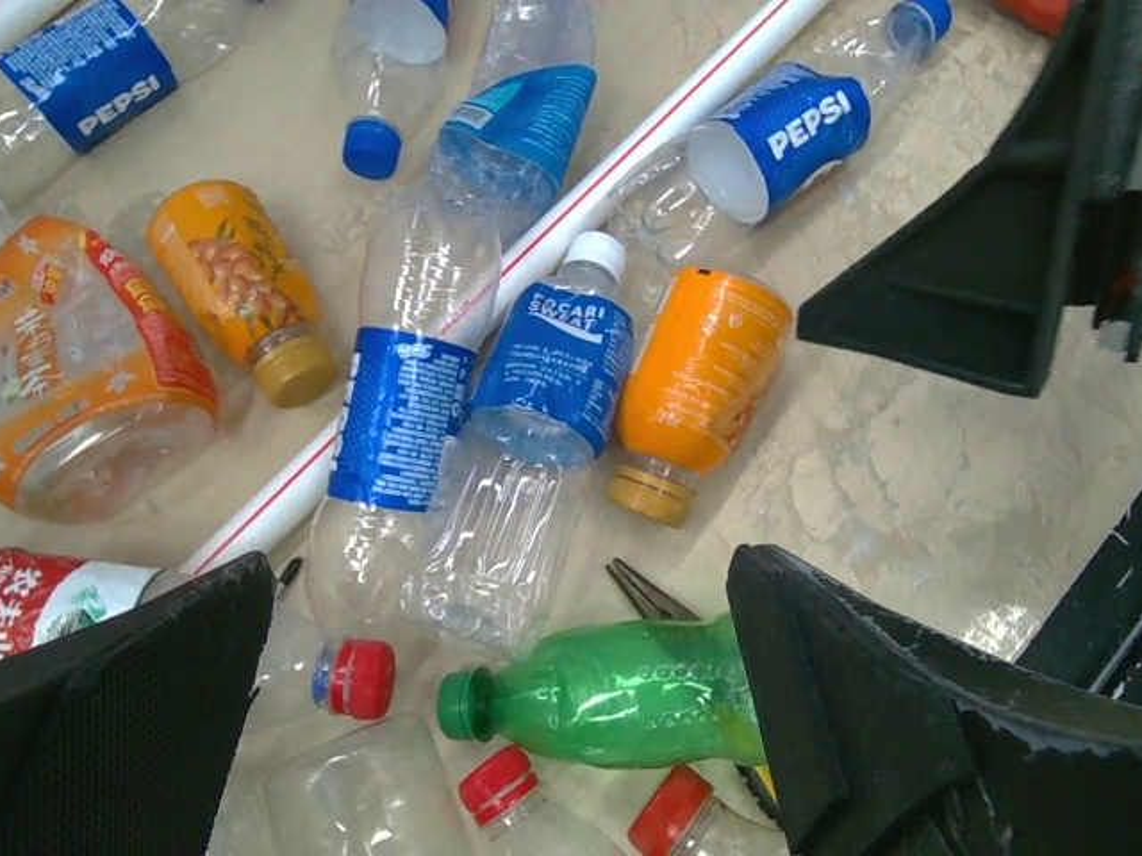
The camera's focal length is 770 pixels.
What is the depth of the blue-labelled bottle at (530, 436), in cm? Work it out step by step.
Real size ≈ 5.9 cm
Opposite edges: (470, 416), (595, 459)
Size in pixels = √((595 - 470)² + (459 - 416)²) = 132 px
Depth = focal length · real size / size in pixels = 770 · 5.9 / 132 = 34.4 cm
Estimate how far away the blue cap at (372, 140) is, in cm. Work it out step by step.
Real size ≈ 3.2 cm
Opposite edges: (372, 116), (372, 179)
Size in pixels = 179 - 116 = 63 px
Depth = focal length · real size / size in pixels = 770 · 3.2 / 63 = 39.1 cm
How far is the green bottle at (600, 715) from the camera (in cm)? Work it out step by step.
Real size ≈ 5.6 cm
Opposite edges: (597, 626), (602, 765)
Size in pixels = √((602 - 597)² + (765 - 626)²) = 139 px
Depth = focal length · real size / size in pixels = 770 · 5.6 / 139 = 31.0 cm
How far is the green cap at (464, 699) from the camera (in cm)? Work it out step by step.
Real size ≈ 2.9 cm
Opposite edges: (463, 672), (466, 739)
Size in pixels = √((466 - 463)² + (739 - 672)²) = 67 px
Depth = focal length · real size / size in pixels = 770 · 2.9 / 67 = 33.3 cm
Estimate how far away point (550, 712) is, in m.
0.319
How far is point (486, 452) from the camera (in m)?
0.337
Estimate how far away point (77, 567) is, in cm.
33.0
